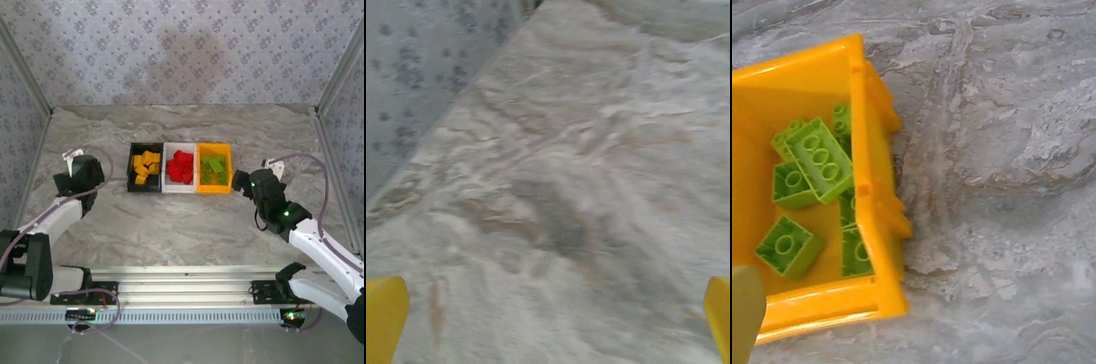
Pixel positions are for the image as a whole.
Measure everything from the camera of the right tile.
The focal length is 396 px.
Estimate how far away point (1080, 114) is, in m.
0.29
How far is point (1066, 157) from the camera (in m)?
0.28
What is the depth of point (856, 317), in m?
0.23
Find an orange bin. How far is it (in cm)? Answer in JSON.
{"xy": [866, 153], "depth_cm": 22.4}
